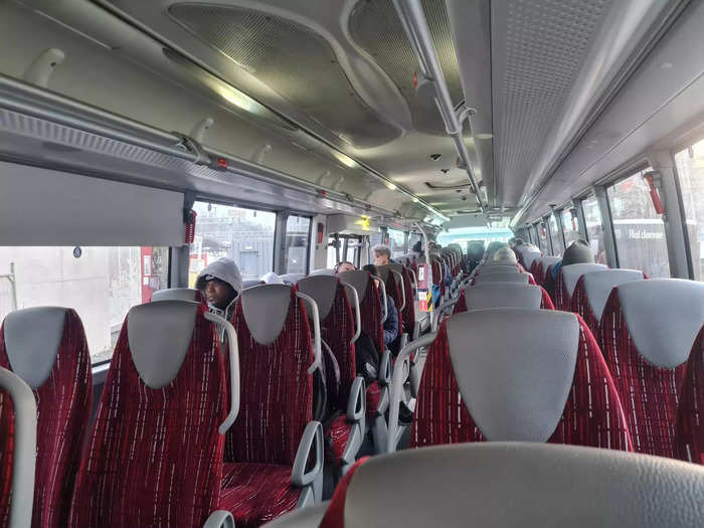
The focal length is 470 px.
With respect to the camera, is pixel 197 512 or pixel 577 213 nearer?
pixel 197 512

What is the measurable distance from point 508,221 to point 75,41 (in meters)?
19.7

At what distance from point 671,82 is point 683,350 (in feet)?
6.29

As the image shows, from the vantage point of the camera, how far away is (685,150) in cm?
478

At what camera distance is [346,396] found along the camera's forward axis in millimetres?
3566

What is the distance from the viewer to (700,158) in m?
4.56

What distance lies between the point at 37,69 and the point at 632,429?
3.66 m

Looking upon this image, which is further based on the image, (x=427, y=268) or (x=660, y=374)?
(x=427, y=268)

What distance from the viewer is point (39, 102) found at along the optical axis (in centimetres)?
224

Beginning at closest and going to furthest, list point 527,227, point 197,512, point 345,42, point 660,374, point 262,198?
1. point 197,512
2. point 660,374
3. point 345,42
4. point 262,198
5. point 527,227

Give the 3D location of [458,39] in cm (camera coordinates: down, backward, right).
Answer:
(-123, -260, 58)

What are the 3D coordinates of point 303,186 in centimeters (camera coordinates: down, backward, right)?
(-89, -546, -56)

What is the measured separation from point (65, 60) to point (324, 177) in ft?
14.8

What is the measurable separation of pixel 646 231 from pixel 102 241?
20.6 ft

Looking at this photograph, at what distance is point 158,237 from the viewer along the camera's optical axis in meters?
4.84

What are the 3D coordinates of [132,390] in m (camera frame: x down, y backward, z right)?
(0.54, -2.03, -0.94)

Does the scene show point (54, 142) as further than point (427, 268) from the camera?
No

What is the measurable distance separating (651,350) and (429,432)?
1.37 meters

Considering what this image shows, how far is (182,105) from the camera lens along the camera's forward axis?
380 cm

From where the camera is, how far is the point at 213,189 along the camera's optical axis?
18.0 feet

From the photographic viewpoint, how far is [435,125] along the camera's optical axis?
17.4 ft

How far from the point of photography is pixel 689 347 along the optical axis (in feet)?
7.00

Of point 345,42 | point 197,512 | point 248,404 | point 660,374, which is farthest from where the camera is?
point 345,42
